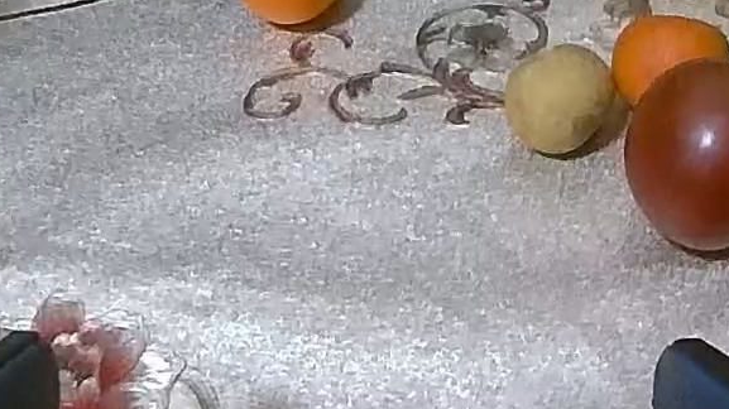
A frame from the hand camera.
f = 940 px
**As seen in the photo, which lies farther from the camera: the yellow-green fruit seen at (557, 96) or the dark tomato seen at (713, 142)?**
The yellow-green fruit.

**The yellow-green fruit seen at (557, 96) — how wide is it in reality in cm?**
Roughly 2.9cm.

